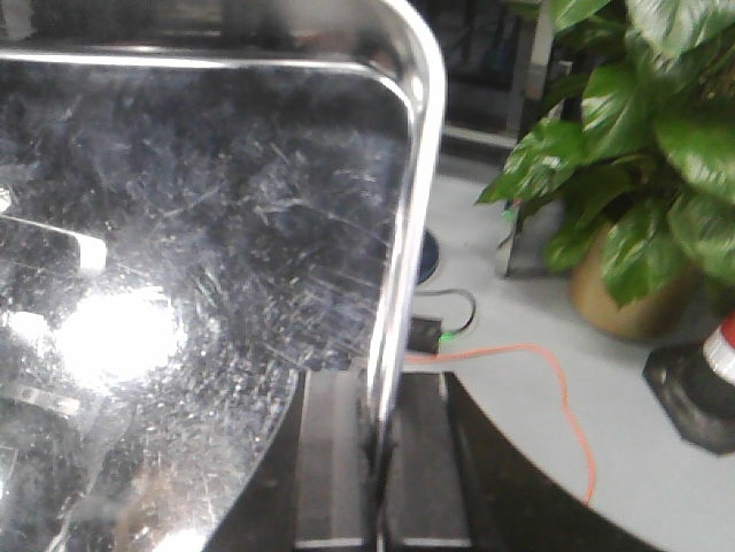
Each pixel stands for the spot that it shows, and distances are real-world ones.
A straight line from the spot at (219, 27) to the spot at (489, 460) would be 7.2in long.
Taking depth into account, the spot at (694, 414) and the spot at (477, 533) are 45.9in apart.
The actual distance between the spot at (393, 484) and the spot at (17, 443) is close to 6.1in.
